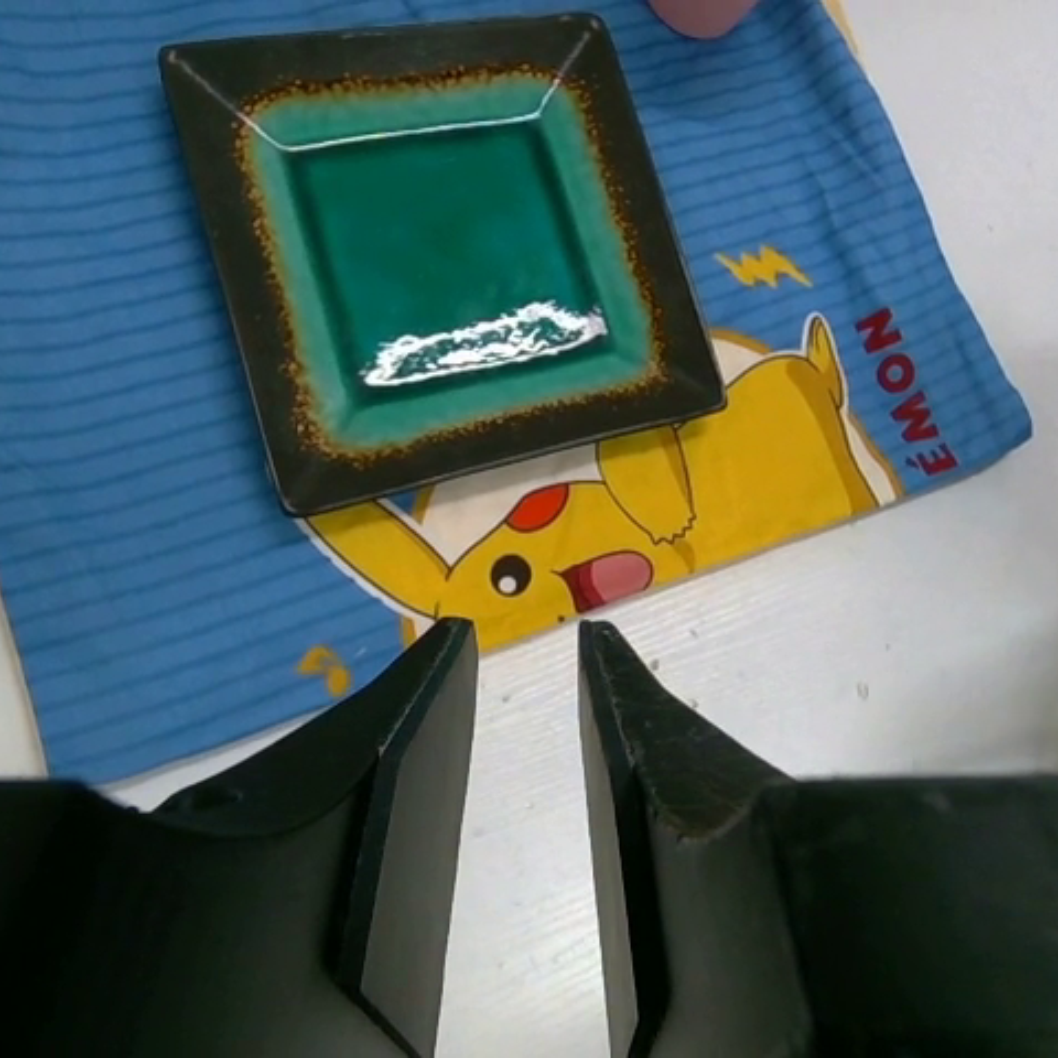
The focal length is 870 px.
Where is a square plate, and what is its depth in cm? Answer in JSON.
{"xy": [457, 285], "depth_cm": 38.8}
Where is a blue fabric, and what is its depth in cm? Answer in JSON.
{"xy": [168, 600], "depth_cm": 34.2}
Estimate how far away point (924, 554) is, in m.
0.44
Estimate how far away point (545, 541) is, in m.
0.39
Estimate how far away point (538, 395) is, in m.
0.39
